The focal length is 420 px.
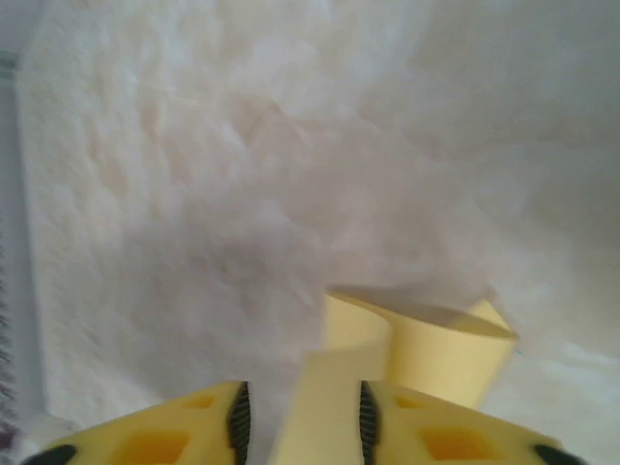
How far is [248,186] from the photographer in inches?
8.95

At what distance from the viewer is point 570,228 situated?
0.119 meters

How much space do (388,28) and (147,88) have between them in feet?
0.713

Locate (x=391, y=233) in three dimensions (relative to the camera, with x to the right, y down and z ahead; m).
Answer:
(0.031, 0.001, 0.162)

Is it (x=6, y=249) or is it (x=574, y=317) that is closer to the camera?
(x=574, y=317)

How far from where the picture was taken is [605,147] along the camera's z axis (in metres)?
0.112

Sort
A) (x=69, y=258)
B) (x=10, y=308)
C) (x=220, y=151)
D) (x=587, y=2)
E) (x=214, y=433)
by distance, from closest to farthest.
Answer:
(x=214, y=433), (x=587, y=2), (x=220, y=151), (x=69, y=258), (x=10, y=308)

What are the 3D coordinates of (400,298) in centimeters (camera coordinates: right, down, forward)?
(3.4, 2.5, 16.1)

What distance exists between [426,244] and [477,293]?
0.025 meters

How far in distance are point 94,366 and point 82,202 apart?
18.0cm

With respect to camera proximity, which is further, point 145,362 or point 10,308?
point 10,308

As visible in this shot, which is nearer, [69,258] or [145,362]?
[145,362]

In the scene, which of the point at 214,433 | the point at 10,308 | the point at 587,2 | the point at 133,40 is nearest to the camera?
the point at 214,433

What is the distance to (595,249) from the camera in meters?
0.115

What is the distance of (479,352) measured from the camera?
138 millimetres

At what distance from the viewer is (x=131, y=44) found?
0.329 m

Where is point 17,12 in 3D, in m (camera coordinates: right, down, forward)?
(-0.388, -0.292, 0.556)

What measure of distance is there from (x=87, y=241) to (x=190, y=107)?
25.3cm

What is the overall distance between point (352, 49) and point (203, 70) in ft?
0.388

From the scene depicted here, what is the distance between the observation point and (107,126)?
0.377 meters

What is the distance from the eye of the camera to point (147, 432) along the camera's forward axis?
6.9 cm

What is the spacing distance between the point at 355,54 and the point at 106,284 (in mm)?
341

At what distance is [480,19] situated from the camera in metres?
0.134
